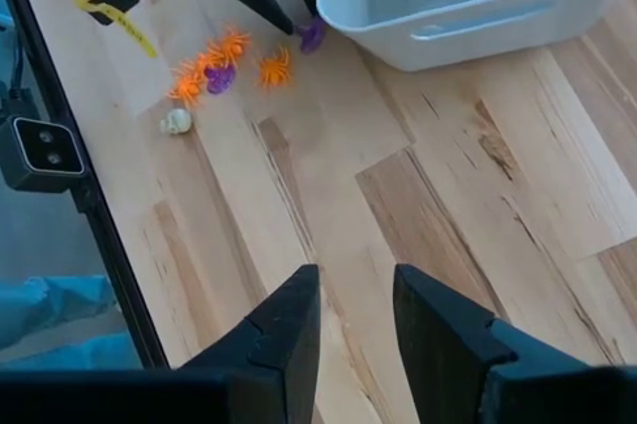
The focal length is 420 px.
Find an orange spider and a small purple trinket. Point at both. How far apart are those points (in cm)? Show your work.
Orange spider: at (186, 91), depth ≈ 30.4 cm
Small purple trinket: at (312, 33), depth ≈ 28.0 cm
Gap across the image ≈ 9.7 cm
Depth gap = 30.4 - 28.0 = 2.4 cm
Distance = √(gap across the image² + depth gap²) = √(9.7² + 2.4²) = 10.0 cm
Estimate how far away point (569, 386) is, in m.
0.042
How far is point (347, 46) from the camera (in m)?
0.273
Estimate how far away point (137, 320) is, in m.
0.316
